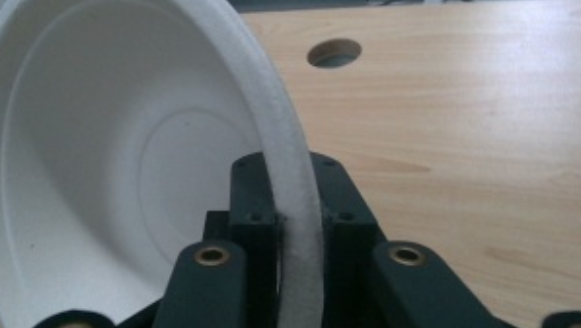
Looking at the bowl @ 129,186 and pixel 548,213, the camera sits closer to the bowl @ 129,186.
From pixel 248,30 to the bowl @ 129,186 it is 13 cm.
The z-distance from the camera to pixel 566,102 is 30 cm.
Given pixel 248,30 and pixel 114,215, the farther one from the lens is pixel 114,215.
Comparing pixel 361,295 and pixel 402,12, the more distant object is pixel 402,12.
The distance from the camera to pixel 281,313 is 8 cm.
